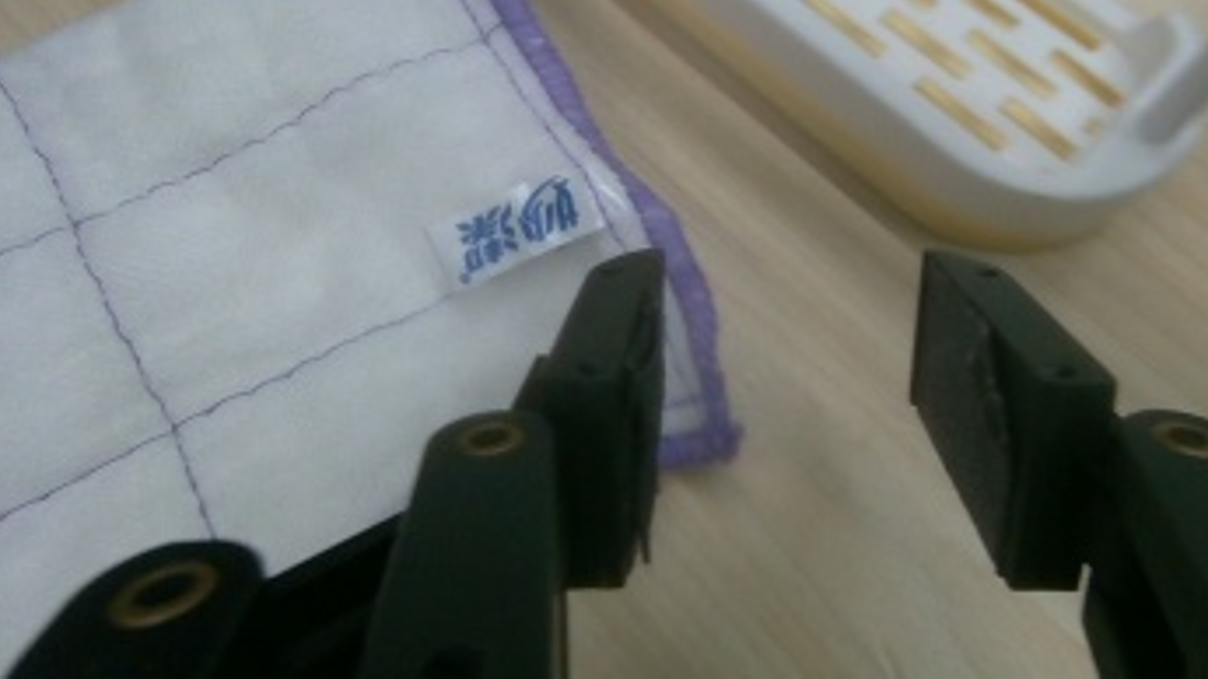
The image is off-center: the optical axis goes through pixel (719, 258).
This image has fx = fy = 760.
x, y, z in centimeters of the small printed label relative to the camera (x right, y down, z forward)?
(-3.1, -0.8, 13.4)
